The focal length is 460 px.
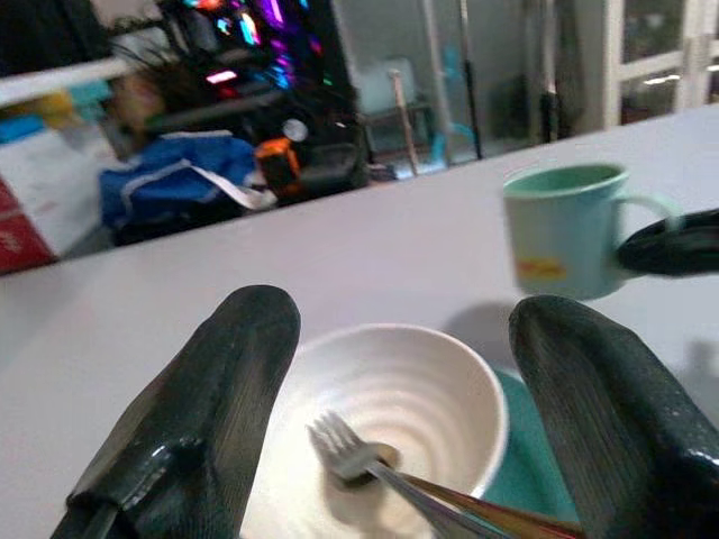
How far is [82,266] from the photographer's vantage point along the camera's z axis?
720 millimetres

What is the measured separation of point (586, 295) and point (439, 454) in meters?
0.140

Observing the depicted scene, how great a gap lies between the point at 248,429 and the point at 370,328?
0.229 metres

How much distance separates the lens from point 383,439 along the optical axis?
28.4 centimetres

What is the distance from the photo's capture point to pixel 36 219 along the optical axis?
77.2cm

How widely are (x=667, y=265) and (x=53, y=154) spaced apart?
94.4 cm

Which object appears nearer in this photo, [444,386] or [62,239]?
[444,386]

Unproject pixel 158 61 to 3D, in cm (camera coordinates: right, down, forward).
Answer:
(-47.1, -47.5, 104.7)

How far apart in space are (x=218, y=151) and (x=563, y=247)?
68.3 centimetres

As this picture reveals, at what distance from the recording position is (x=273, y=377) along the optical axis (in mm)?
89

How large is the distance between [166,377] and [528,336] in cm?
6.9

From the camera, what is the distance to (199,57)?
41.52 inches

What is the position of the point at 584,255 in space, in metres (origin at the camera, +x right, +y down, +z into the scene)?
(0.139, -0.008, 0.289)

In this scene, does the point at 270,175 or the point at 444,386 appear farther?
the point at 270,175

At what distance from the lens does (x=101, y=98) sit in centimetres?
90.0

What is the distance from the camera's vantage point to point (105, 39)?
991mm

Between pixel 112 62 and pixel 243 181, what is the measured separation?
41.9 cm

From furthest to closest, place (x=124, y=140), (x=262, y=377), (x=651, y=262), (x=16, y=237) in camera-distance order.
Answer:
(x=124, y=140), (x=16, y=237), (x=651, y=262), (x=262, y=377)

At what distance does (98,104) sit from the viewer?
918mm

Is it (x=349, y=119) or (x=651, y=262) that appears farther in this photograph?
(x=349, y=119)

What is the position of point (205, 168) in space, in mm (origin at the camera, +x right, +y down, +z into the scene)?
(-275, -171, 791)

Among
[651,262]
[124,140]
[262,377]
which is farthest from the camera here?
[124,140]

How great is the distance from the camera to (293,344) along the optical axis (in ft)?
0.328
